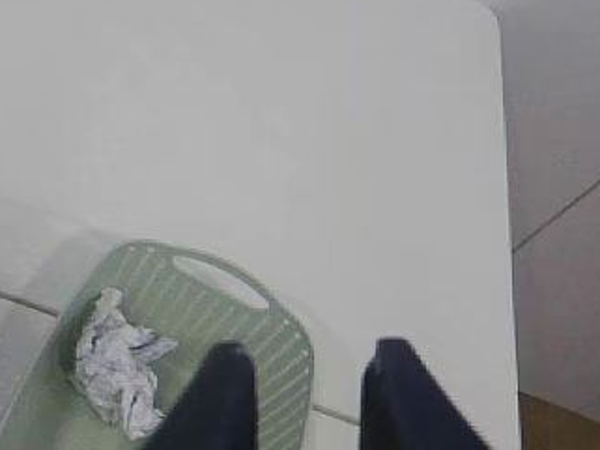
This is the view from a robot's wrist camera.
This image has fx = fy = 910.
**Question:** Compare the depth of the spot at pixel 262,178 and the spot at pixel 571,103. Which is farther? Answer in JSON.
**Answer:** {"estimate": "spot at pixel 571,103"}

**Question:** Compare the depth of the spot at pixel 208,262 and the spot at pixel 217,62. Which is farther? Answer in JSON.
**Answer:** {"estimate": "spot at pixel 217,62"}

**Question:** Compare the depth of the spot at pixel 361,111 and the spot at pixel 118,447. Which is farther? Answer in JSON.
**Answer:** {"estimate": "spot at pixel 361,111"}

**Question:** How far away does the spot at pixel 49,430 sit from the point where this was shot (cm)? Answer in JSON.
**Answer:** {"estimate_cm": 56.0}

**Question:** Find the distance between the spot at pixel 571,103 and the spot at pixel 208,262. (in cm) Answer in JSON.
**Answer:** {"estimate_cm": 75.5}

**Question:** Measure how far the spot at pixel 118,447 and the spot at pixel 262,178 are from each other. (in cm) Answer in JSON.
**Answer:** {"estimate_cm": 26.5}

